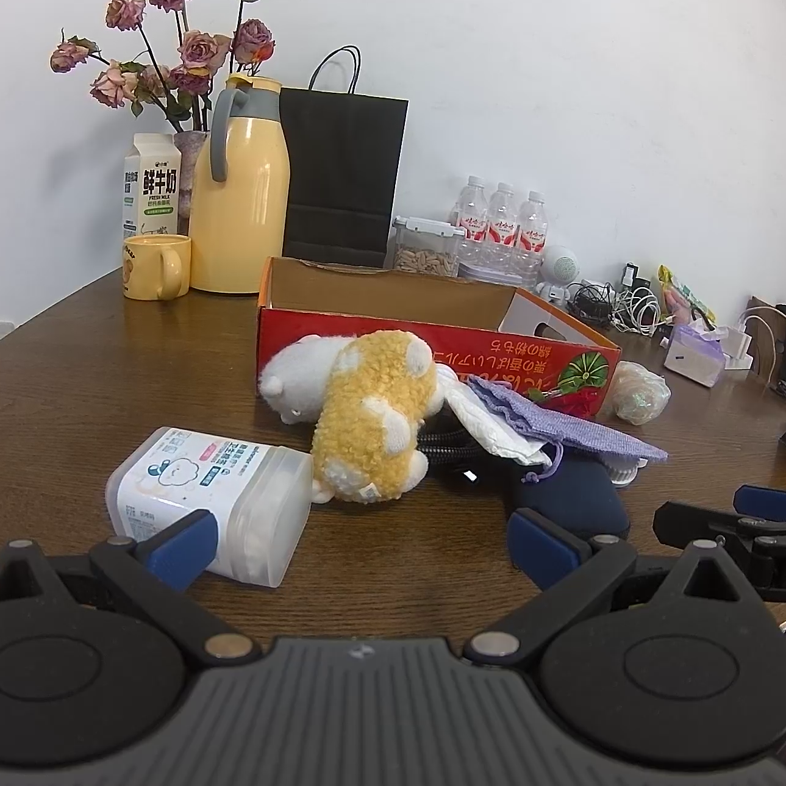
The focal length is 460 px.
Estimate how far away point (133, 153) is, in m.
0.57
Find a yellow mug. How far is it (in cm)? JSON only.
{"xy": [154, 261], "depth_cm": 51.6}
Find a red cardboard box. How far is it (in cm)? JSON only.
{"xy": [334, 294], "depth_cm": 55.2}
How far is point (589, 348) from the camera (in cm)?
37.3
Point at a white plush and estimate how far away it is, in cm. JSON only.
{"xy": [293, 380], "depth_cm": 28.4}
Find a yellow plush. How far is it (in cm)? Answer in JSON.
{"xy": [382, 388], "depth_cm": 24.0}
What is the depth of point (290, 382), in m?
0.28
